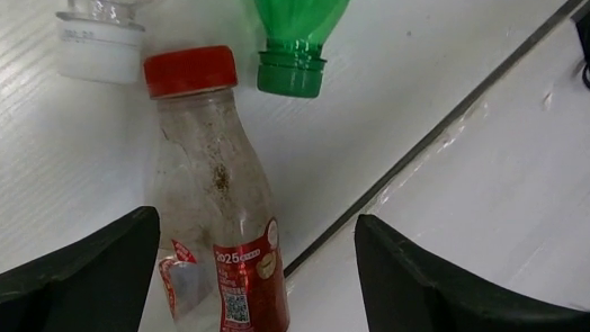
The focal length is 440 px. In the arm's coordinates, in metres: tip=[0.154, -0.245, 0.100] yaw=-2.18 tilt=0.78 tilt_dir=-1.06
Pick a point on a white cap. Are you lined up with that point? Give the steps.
White cap: at (100, 50)
Spot straight below the gripper: (217, 189)
Offset right in the image ~ -0.043 m
Offset up in the image ~ 0.057 m
Image right, in the arm's axes = (cos(yaw), sin(yaw)) = (cos(-2.18), sin(-2.18)) = (-0.572, -0.820)
Image up, in the arm's axes = (-sin(yaw), cos(yaw)) = (0.820, -0.572)
Move = offset right * image right + offset up * image up = -0.043 * (-0.572, -0.820) + 0.057 * (0.820, -0.572) = (0.071, 0.003) m
New position = tip + move = (0.154, -0.245) + (0.071, 0.003) = (0.225, -0.242) m
Distance to move = sqrt(0.071**2 + 0.003**2) = 0.071 m
Lined up (within 0.02 m)? 0.071 >= 0.02, so no
